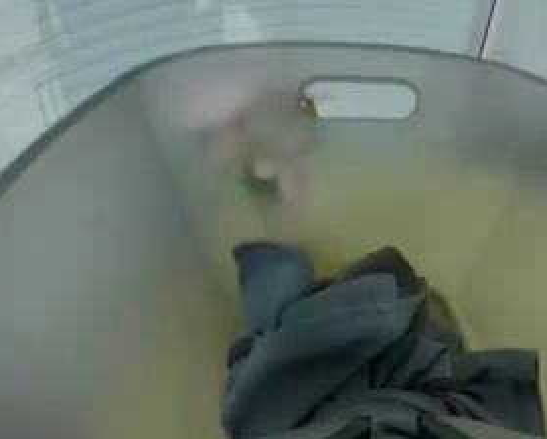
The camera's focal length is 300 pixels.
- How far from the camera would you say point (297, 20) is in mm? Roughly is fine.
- 421 mm
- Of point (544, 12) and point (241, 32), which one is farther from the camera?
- point (544, 12)
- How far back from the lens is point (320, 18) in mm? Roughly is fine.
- 432 mm
